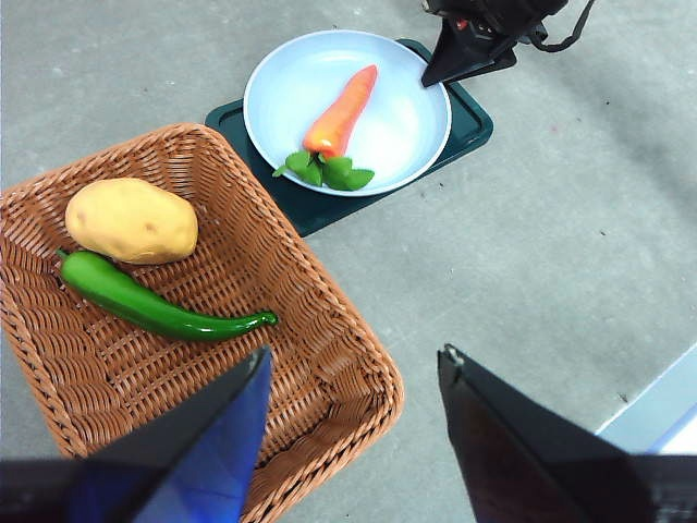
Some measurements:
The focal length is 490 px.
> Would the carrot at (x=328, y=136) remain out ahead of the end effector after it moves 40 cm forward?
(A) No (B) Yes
A
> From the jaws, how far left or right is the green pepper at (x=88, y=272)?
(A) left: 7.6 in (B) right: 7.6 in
A
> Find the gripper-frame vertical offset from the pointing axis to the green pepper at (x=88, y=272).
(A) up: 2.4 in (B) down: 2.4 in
B
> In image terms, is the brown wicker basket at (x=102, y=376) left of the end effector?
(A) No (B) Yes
B
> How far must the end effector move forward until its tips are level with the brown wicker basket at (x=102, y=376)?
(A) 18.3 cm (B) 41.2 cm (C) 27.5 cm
A
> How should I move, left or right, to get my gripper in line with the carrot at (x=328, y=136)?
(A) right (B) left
B
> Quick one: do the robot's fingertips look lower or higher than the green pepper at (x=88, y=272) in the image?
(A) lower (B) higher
A
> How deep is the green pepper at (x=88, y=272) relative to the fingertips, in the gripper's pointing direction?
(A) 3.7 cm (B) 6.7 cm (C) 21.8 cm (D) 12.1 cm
C
